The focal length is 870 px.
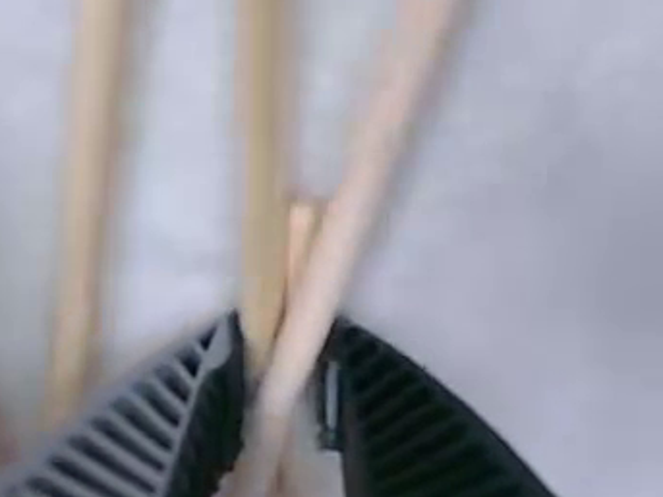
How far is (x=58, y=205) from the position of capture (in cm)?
12.7

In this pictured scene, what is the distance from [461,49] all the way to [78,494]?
0.237ft

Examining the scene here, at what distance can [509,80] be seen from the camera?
11.8cm

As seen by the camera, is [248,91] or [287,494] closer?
[248,91]

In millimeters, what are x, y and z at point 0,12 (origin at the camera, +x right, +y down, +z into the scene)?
(-44, -31, 113)

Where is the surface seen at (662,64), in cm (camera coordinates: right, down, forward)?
(4.4, -2.5, 11.7)

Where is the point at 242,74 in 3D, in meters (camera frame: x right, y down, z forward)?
(-0.012, -0.024, 0.117)

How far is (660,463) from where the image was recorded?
149 millimetres

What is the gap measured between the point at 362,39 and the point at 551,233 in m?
0.040

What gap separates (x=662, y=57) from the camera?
0.383 ft

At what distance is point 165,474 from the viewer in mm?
98

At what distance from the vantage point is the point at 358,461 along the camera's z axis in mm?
103

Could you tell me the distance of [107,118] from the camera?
0.391 ft

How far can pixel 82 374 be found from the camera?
139mm

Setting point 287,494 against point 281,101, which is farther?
point 287,494

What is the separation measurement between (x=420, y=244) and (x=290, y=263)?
0.77 inches

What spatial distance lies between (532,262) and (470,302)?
11 mm

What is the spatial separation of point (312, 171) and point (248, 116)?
0.041 feet

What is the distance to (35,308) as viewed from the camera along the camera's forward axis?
0.135 metres

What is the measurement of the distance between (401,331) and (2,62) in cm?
7.0
